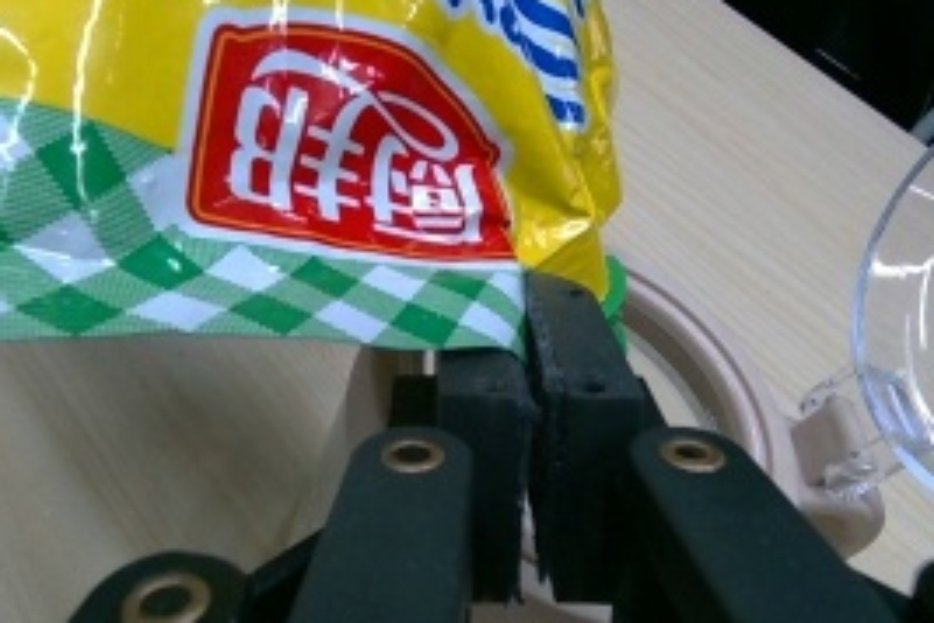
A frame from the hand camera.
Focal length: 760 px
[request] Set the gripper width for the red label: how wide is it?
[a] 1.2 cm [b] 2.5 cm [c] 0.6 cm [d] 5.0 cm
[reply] [b]
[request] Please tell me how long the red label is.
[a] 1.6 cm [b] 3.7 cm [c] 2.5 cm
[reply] [b]
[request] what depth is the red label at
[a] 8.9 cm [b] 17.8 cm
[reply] [a]
